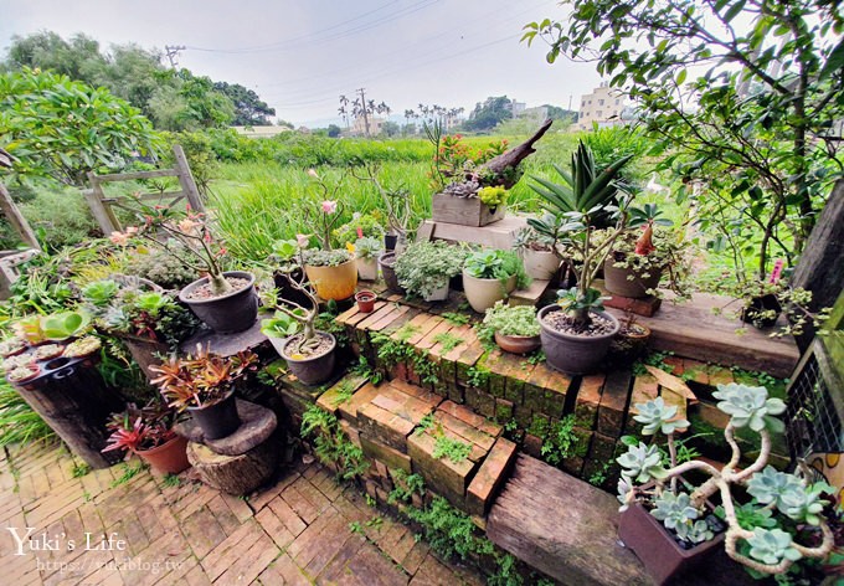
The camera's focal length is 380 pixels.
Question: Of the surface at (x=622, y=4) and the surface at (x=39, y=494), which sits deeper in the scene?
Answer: The surface at (x=39, y=494).

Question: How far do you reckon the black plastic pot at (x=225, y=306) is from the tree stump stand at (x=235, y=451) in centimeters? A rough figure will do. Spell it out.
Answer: Forty-nine centimetres.

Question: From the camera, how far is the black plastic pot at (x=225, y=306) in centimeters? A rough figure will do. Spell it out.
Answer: One hundred thirty-four centimetres.

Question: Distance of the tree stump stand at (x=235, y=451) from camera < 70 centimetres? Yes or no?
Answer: No.

